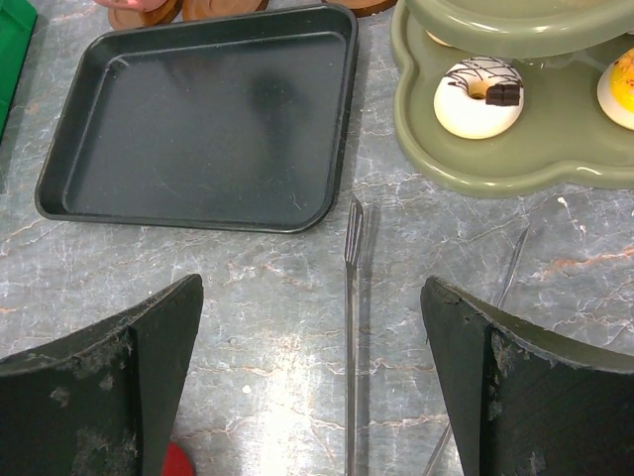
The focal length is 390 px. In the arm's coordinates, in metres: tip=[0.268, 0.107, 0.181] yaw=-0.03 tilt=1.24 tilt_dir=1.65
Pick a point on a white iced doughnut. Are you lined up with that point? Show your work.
White iced doughnut: pixel (478, 99)
Where the gripper would land, going straight down: (374, 331)
Gap right in the image ≈ 0.099 m
Gap up in the image ≈ 0.174 m
Image right, in the arm's axes = (cos(yaw), sin(yaw)) = (cos(-0.03), sin(-0.03)) = (1.000, -0.030)
Image up, in the arm's axes = (-sin(yaw), cos(yaw)) = (0.030, 1.000)
Move = gap right × image right + gap up × image up = 0.099 × (1.000, -0.030) + 0.174 × (0.030, 1.000) = (0.104, 0.171) m
Goal = tip + move = (0.268, 0.107) + (0.104, 0.171) = (0.372, 0.278) m
Distance to move = √(0.104² + 0.171²) = 0.200 m
Lined up (within 0.02 m)? 0.200 ≥ 0.02, so no
